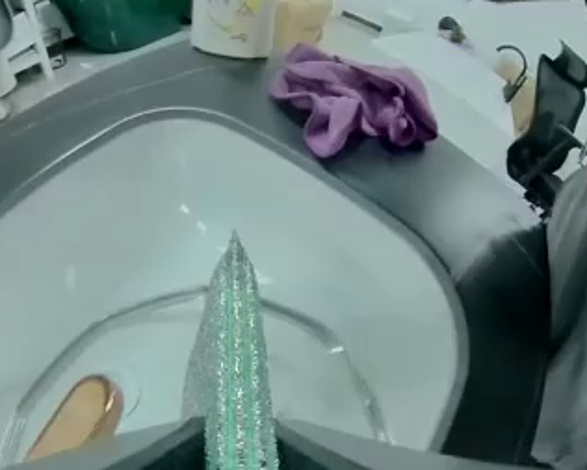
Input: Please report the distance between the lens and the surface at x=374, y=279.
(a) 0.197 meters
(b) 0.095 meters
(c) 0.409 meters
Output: a
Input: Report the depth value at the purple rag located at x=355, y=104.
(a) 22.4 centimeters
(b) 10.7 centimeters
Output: a
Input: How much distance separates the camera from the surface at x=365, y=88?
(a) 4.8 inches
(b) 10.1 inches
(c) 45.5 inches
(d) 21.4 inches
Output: b
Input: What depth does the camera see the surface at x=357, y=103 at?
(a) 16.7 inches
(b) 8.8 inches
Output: b
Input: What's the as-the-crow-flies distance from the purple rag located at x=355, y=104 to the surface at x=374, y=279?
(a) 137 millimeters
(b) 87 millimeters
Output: a
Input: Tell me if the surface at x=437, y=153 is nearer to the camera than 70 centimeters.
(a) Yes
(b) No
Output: a
